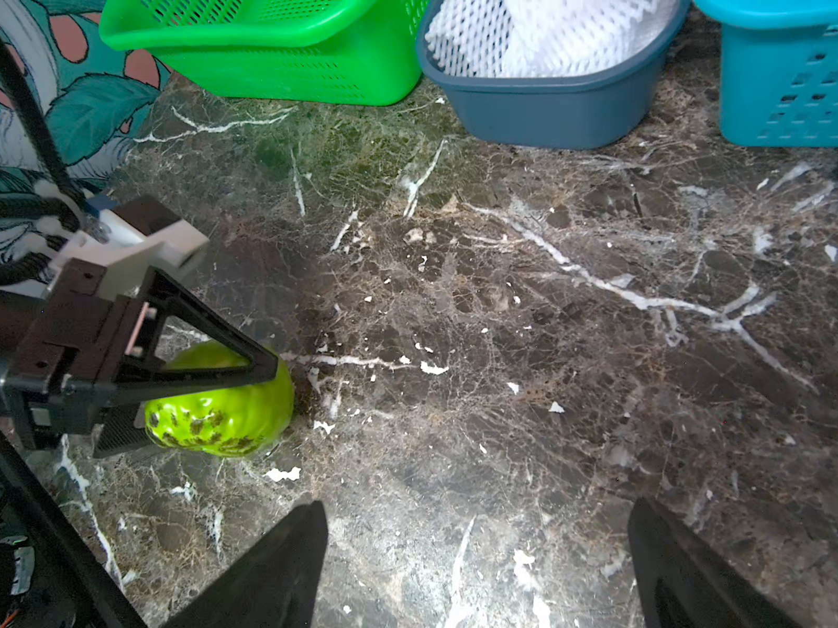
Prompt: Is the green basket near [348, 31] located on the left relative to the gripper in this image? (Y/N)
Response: Y.

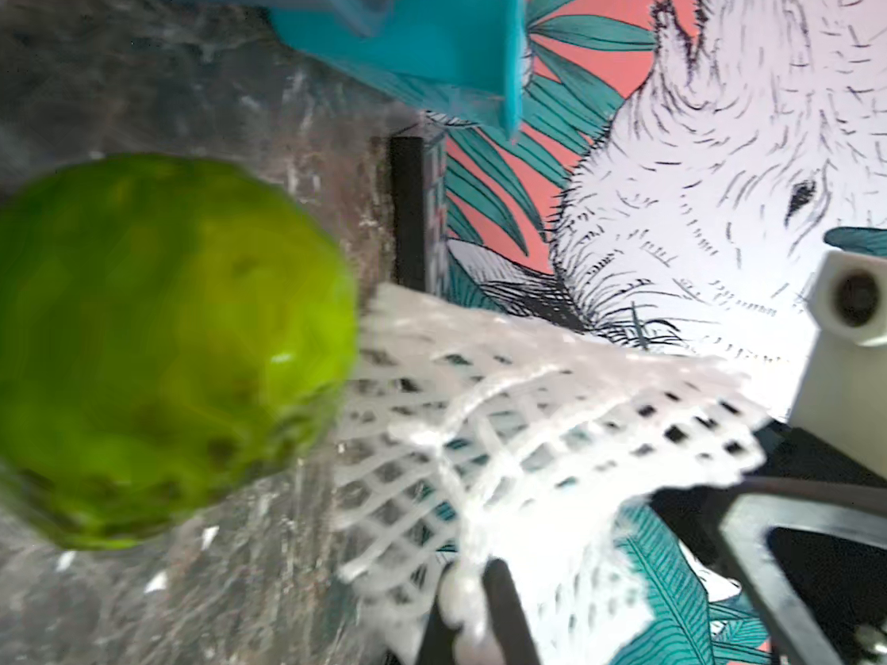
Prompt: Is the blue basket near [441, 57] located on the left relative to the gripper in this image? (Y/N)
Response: Y.

